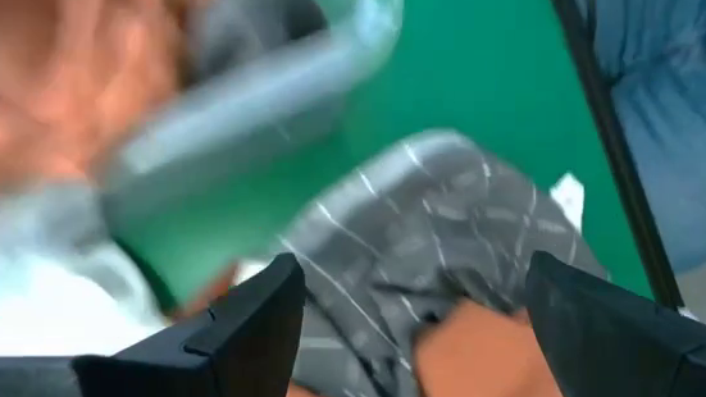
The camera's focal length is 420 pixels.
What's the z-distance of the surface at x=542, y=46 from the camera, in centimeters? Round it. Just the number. 32
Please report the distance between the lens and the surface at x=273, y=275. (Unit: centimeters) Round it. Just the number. 9
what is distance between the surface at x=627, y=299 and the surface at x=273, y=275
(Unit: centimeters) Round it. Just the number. 7
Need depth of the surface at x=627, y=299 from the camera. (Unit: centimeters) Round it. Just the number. 7
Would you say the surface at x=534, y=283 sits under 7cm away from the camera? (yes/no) No
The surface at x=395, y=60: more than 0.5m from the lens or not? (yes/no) No
